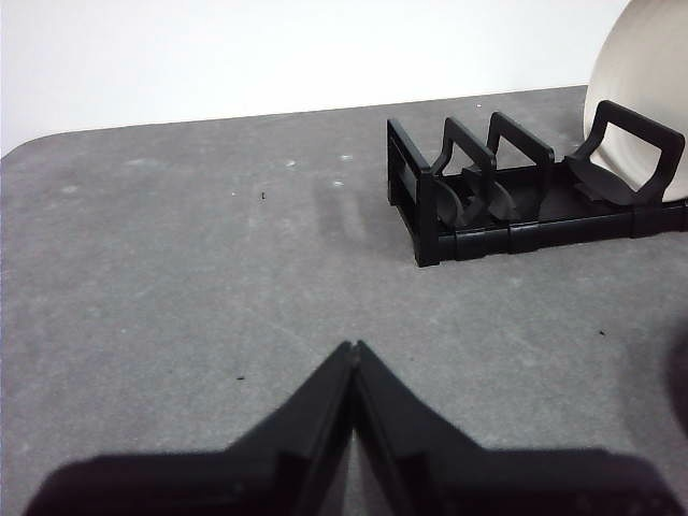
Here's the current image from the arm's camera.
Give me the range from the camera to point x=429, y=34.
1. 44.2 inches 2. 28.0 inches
2
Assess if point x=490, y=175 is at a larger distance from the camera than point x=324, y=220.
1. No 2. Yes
1
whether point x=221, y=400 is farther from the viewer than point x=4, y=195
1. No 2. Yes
1
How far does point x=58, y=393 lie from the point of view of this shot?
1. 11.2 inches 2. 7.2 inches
1
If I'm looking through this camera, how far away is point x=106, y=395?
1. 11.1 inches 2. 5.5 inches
1
